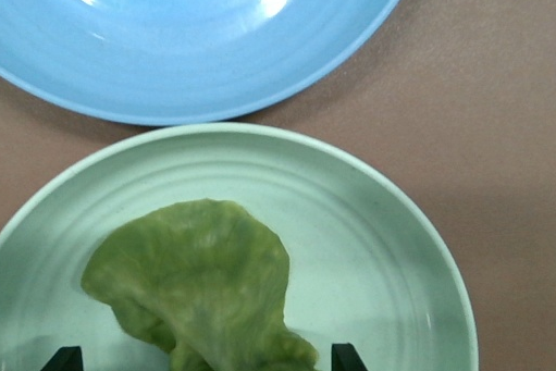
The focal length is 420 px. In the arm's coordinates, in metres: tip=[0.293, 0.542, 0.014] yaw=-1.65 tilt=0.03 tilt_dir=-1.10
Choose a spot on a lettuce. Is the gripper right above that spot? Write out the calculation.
Lettuce: pixel (212, 310)
Where the gripper would land: (209, 350)
Gap right in the picture ~ 0.002 m
Gap up in the picture ~ 0.022 m
Picture right, in the arm's axes = (cos(yaw), sin(yaw)) = (cos(-1.65), sin(-1.65)) = (-0.079, -0.997)
Picture up, in the arm's axes = (-sin(yaw), cos(yaw)) = (0.997, -0.079)
Move = gap right * picture right + gap up * picture up = 0.002 * (-0.079, -0.997) + 0.022 * (0.997, -0.079) = (0.022, -0.004) m
Goal = tip + move = (0.293, 0.542) + (0.022, -0.004) = (0.315, 0.538) m
Length of the move = sqrt(0.022**2 + (-0.004)**2) = 0.022 m
Lined up (within 0.02 m)? 0.022 >= 0.02, so no
